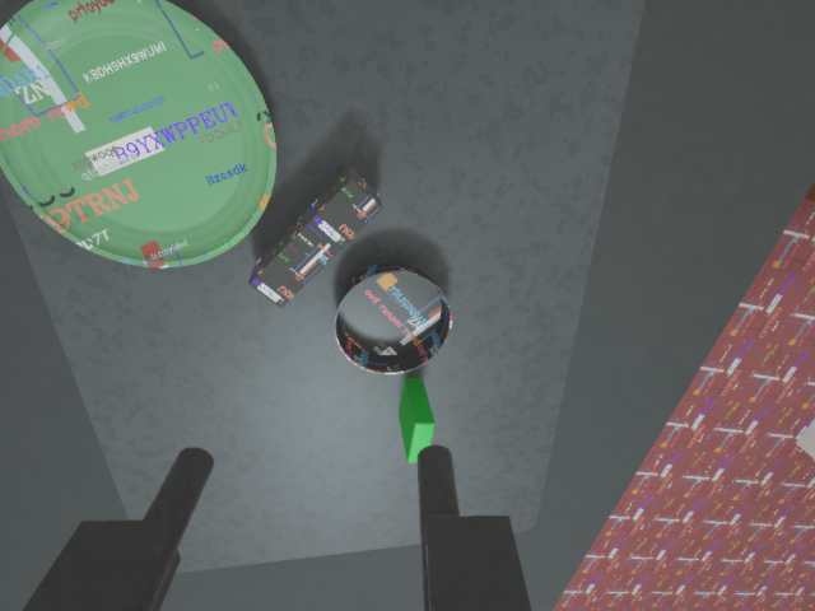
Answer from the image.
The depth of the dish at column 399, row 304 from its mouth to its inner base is 2cm.
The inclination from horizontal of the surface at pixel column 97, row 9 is 28 deg.
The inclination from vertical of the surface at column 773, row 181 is 90 deg.
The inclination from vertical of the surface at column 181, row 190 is 90 deg.
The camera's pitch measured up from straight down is 29 deg.
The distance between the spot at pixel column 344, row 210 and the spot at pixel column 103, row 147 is 14cm.
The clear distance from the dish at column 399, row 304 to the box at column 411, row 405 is 2cm.
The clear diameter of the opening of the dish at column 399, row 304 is 8cm.
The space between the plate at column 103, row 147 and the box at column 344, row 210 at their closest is 2cm.
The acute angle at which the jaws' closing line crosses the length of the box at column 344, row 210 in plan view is 44 deg.
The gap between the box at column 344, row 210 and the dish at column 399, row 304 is 3cm.
